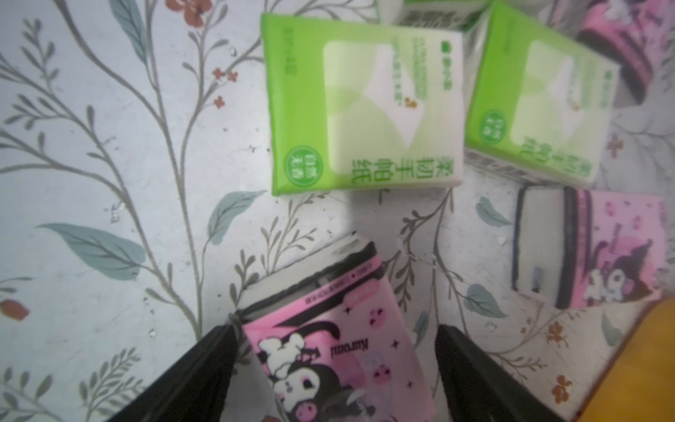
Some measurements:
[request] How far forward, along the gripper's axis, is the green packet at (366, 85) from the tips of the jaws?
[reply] ~2.5 cm
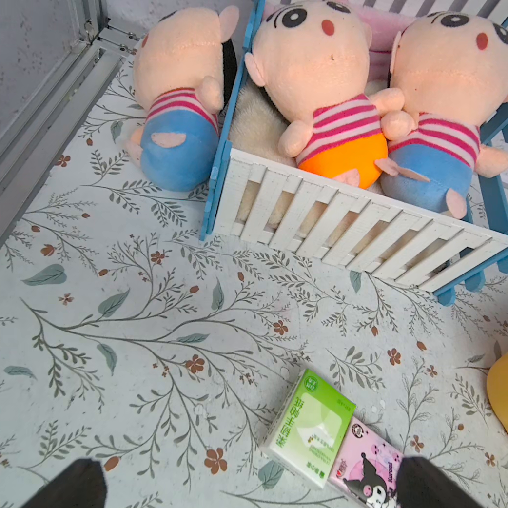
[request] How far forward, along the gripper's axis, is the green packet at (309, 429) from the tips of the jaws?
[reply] ~12.8 cm
